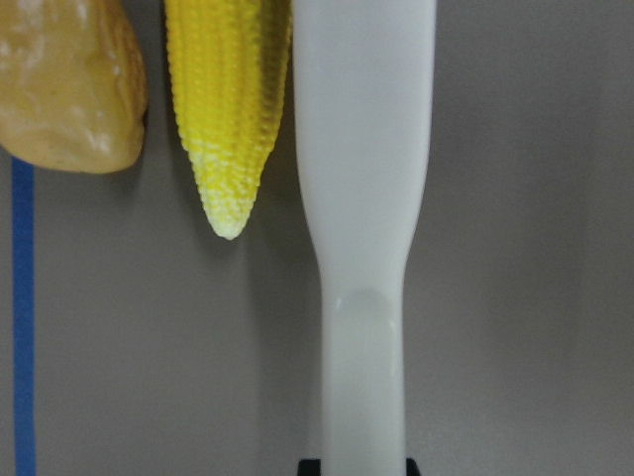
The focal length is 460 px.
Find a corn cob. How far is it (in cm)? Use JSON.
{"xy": [228, 45], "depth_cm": 15.8}
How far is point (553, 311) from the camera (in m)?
0.21
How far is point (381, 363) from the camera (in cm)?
12.2
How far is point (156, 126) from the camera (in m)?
0.20
